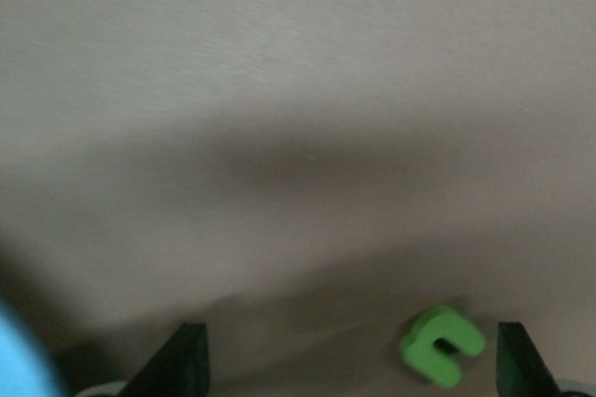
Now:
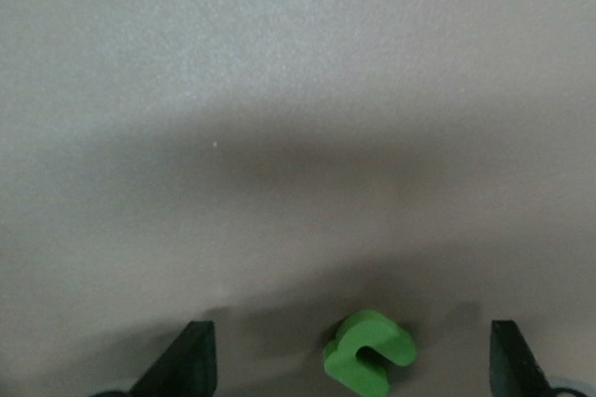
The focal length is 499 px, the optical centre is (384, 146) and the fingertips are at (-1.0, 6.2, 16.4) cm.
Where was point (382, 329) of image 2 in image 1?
[455, 323]
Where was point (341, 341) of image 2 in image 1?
[420, 333]
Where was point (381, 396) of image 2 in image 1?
[454, 382]
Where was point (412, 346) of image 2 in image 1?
[481, 338]
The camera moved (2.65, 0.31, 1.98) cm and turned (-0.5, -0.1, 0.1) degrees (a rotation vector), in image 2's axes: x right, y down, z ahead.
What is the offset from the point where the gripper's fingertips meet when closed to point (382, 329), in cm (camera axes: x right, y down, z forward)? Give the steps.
In image 1: (455, 323)
Lens distortion: small
Without the rotation = (455, 323) rotated by (0.5, 0.1, -0.1) degrees = (456, 318)
Shift in x = 456 - 382 = 74 px
Pixels from centre = 456 - 384 = 72 px
Depth = (focal length * move right - pixels from centre * move ahead) / shift = (499 * 2.65 - 72 * 1.98) / 74 = (1322.35 - 142.56) / 74 = 1179.79 / 74 = 15.9 cm
Right of the camera = (x - centre x) * depth / focal length = (382 - 384) * 15.9 / 499 = -0.1 cm
Down from the camera = (y - centre y) * depth / focal length = (329 - 146) * 15.9 / 499 = 5.8 cm
Offset = (right, down, depth) - fingertips = (-0.1, 5.8, 15.9) - (-1.0, 6.2, 16.4) = (0.9, -0.4, -0.5) cm
Between the fingers? yes
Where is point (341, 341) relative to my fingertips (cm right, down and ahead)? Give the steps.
In image 1: (420, 333)
Lens distortion: small
Without the rotation = (420, 333) rotated by (0.5, 0.1, -0.1) degrees = (421, 328)
Shift in x = 421 - 341 = 80 px
Pixels from centre = 421 - 384 = 37 px
Depth = (focal length * move right - pixels from centre * move ahead) / shift = (499 * 2.65 - 37 * 1.98) / 80 = (1322.35 - 73.26) / 80 = 1249.09 / 80 = 15.6 cm
Right of the camera = (x - centre x) * depth / focal length = (341 - 384) * 15.6 / 499 = -1.3 cm
Down from the camera = (y - centre y) * depth / focal length = (341 - 146) * 15.6 / 499 = 6.1 cm
Offset = (right, down, depth) - fingertips = (-1.3, 6.1, 15.6) - (-1.0, 6.2, 16.4) = (-0.3, -0.1, -0.8) cm
Between the fingers? yes
